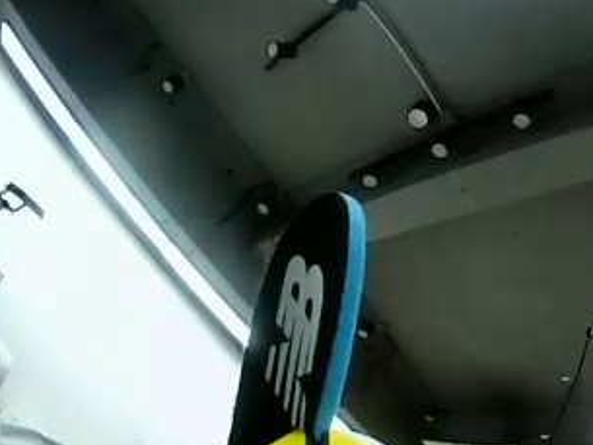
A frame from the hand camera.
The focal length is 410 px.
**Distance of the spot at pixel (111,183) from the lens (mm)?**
2829 millimetres

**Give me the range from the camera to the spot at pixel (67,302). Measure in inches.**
104.7 inches

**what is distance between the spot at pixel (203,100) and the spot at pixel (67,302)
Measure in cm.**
187.7 centimetres

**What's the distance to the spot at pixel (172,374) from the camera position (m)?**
3.023 metres

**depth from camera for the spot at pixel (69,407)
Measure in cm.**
241.7 centimetres

